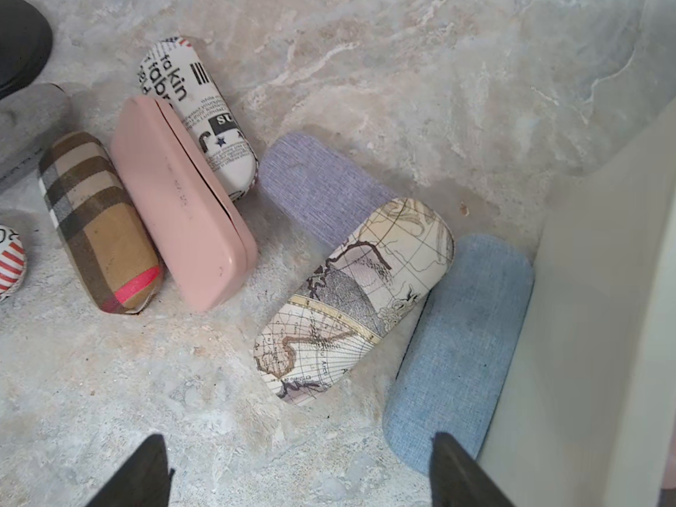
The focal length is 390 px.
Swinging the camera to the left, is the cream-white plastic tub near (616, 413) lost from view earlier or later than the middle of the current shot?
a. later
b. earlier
b. earlier
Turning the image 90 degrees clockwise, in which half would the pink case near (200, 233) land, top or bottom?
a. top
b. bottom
a. top
